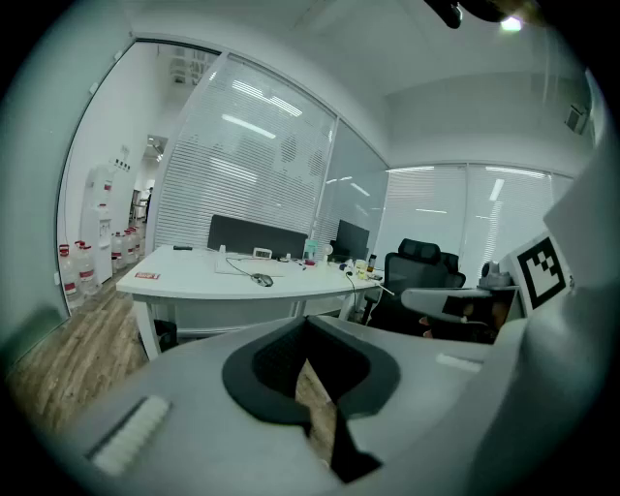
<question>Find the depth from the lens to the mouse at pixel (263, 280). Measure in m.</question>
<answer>0.610 m</answer>
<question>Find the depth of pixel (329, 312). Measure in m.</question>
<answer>1.811 m</answer>
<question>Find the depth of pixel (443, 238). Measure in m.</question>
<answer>1.566 m</answer>
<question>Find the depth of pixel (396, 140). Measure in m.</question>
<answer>2.044 m</answer>
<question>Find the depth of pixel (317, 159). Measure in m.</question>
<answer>1.310 m</answer>
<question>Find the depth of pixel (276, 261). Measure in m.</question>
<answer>1.114 m</answer>
